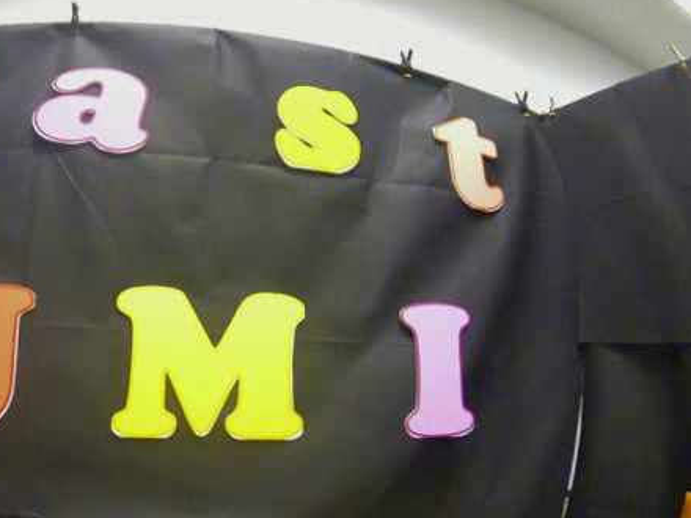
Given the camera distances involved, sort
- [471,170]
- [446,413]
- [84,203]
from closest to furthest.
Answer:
[84,203] → [446,413] → [471,170]

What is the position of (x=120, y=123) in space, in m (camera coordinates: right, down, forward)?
(-0.377, -0.301, 0.831)

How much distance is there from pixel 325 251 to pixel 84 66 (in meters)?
0.62

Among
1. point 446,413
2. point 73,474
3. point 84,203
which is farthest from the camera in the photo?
point 446,413

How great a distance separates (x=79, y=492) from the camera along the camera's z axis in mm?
610

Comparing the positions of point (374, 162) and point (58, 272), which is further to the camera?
point (374, 162)

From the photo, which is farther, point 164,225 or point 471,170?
point 471,170

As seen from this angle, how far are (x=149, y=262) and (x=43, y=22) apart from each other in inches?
26.33

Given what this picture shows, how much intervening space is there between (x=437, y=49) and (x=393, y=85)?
1.114ft

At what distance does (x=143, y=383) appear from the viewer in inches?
27.86

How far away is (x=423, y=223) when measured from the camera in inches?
40.65

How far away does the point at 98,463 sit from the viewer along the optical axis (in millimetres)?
639

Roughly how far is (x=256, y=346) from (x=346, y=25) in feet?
3.26

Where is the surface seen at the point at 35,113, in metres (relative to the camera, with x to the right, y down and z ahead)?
(-0.517, -0.339, 0.767)

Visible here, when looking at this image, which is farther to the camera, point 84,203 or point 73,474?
point 84,203

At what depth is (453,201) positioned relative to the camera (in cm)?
109.6

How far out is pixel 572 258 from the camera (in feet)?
3.65

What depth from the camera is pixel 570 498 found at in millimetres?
886

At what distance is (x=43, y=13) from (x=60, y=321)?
2.680 feet

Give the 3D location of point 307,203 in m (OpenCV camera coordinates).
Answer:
(-0.066, -0.117, 0.937)

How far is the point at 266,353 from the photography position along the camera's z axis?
2.667ft

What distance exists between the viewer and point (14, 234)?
69.0cm

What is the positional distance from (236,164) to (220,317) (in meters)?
0.33
